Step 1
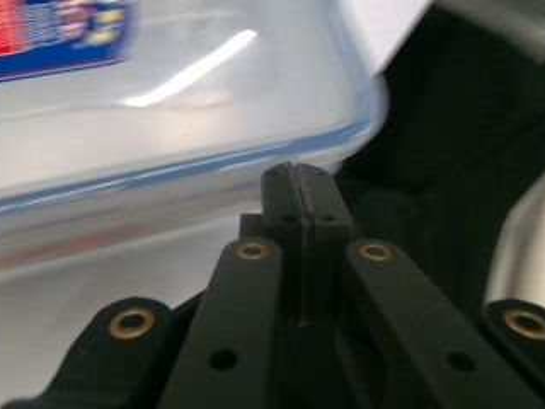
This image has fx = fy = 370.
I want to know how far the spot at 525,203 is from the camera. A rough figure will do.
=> ~289 mm.
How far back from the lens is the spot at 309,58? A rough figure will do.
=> ~205 mm.
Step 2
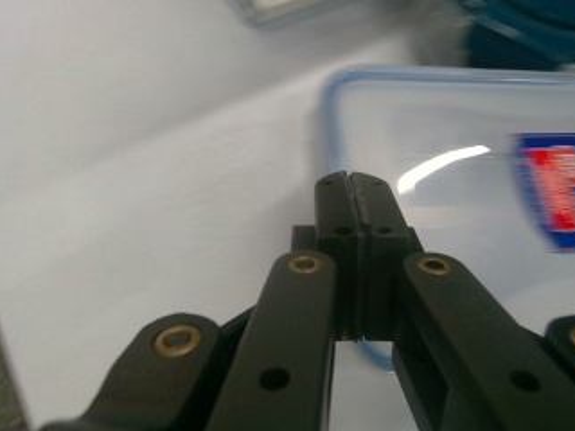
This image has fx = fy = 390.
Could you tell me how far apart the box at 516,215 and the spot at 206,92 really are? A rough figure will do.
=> ~195 mm.
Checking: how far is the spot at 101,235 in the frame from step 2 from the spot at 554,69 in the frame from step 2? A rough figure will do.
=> ~236 mm.
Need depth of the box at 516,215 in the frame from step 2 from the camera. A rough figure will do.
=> ~212 mm.
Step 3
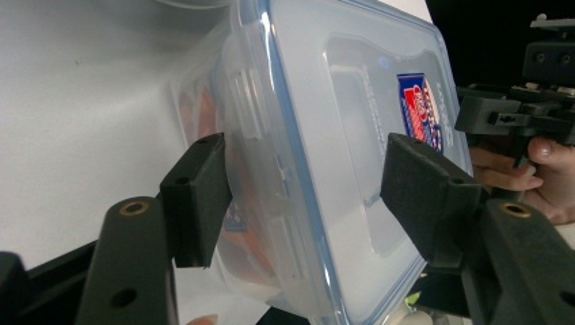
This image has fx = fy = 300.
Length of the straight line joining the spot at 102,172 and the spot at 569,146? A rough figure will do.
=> ~277 mm.
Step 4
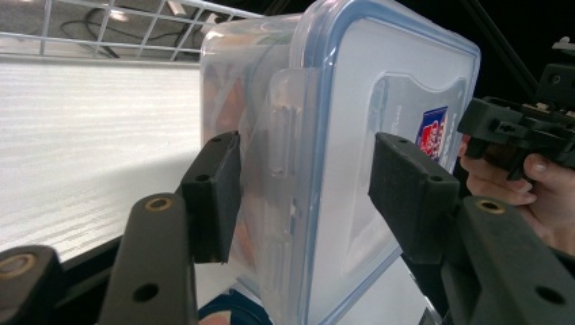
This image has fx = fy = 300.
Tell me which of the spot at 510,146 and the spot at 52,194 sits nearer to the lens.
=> The spot at 510,146.
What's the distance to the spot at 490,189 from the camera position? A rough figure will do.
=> ~264 mm.
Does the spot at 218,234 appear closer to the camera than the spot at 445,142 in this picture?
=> Yes.
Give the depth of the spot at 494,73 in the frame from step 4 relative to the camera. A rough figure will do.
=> ~1035 mm.
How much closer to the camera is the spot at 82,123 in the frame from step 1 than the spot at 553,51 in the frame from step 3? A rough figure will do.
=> 67 mm.
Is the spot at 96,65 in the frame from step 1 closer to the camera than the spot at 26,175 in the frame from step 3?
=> No.
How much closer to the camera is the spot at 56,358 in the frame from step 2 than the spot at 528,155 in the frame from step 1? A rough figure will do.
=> 133 mm.
